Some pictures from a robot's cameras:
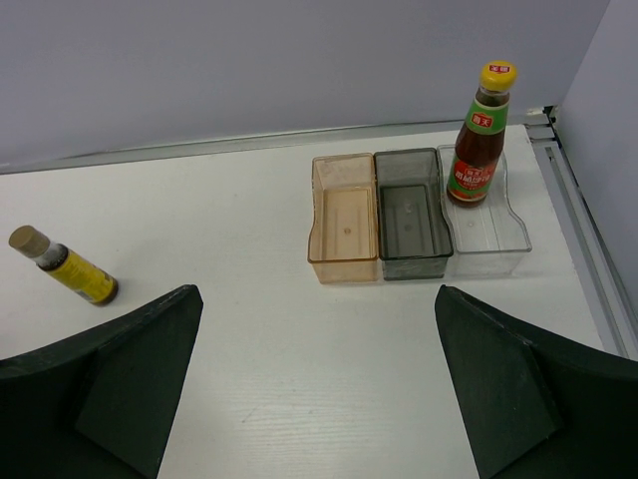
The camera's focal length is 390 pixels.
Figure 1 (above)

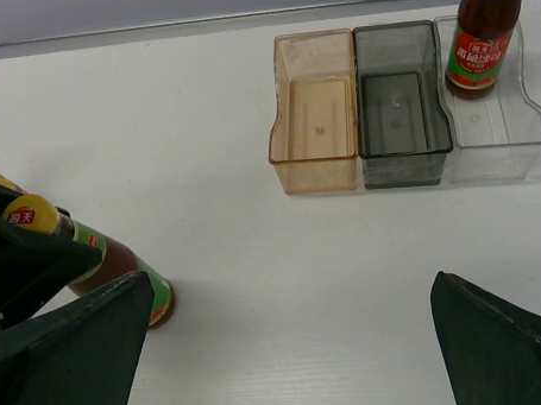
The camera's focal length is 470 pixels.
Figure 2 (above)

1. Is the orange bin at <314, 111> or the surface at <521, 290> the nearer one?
The surface at <521, 290>.
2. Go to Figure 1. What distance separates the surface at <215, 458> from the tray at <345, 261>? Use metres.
~0.249 metres.
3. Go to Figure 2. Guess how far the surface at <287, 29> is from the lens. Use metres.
~0.588 metres.
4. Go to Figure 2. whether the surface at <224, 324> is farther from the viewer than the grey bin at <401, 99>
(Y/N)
N.
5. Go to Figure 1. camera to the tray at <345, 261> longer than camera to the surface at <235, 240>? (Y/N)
N.
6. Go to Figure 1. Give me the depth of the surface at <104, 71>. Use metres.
~0.571 metres.
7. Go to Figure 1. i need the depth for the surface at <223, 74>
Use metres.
~0.571 metres.
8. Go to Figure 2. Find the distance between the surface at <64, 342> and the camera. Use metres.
~0.096 metres.
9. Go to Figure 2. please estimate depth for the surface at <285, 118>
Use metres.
~0.514 metres.
